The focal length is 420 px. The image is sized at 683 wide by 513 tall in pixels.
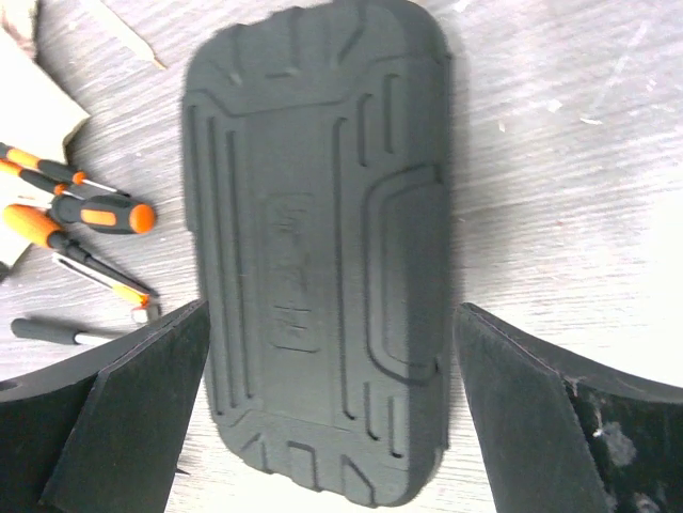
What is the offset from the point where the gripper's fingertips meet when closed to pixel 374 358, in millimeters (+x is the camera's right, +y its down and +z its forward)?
(20, 27, 46)

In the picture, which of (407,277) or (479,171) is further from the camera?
(479,171)

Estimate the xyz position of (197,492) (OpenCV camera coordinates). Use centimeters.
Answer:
(-12.2, 20.5, 36.9)

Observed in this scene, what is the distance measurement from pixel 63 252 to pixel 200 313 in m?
0.309

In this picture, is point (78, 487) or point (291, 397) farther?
point (291, 397)

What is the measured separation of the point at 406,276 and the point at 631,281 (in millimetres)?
116

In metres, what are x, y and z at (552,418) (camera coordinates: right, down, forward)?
(0.043, 0.031, 0.082)

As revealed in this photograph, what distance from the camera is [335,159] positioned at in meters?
0.188

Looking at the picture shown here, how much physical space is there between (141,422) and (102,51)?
1.116 feet

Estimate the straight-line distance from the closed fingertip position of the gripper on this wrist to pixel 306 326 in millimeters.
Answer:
62

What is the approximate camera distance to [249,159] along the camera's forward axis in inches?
8.20

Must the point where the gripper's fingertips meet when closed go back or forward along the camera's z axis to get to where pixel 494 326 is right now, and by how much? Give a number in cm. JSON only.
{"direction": "back", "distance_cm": 3.3}

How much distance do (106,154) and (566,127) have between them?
0.339m

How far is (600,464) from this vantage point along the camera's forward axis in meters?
0.068

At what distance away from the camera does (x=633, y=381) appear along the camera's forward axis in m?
0.079

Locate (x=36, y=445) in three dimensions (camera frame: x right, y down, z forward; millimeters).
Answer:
(-47, 29, 65)

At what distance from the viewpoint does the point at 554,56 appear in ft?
0.660

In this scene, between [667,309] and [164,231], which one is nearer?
[667,309]

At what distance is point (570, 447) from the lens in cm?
7.6

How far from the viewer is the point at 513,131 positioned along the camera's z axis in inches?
8.44

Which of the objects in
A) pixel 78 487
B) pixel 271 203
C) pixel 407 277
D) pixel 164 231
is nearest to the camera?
pixel 78 487

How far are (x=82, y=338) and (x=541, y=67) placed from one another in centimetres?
42.0

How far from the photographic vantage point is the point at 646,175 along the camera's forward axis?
7.62 inches

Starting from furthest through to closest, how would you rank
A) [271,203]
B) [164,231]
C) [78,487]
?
1. [164,231]
2. [271,203]
3. [78,487]

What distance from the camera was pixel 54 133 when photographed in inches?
13.67

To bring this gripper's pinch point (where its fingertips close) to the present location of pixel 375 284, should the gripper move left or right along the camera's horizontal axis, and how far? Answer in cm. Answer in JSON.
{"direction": "right", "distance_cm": 2.0}

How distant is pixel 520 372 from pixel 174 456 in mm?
97
